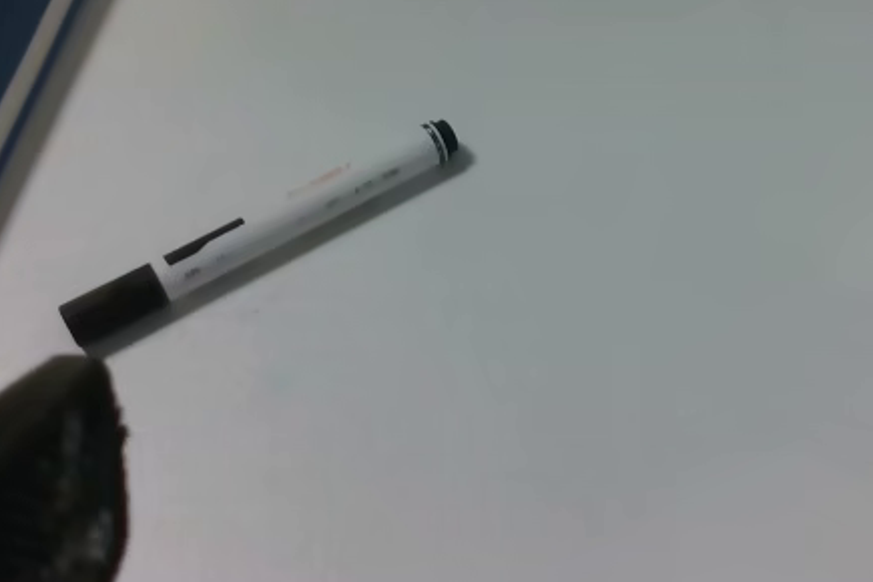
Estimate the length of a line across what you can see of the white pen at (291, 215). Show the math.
True span ≈ 14.1 cm
Edges: (70, 328), (452, 135)
Span in pixels = sqrt((452 - 70)^2 + (328 - 135)^2) = 428 px
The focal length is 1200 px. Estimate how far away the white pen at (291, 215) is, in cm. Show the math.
Distance = focal length * true span / span in pixels = 1200 * 14.1 / 428 = 39.5 cm
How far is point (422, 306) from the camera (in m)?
0.404
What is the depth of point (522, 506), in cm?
35.9
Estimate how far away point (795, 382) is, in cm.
38.5
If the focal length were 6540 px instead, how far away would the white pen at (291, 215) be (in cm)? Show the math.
Distance = focal length * true span / span in pixels = 6540 * 14.1 / 428 = 215.5 cm
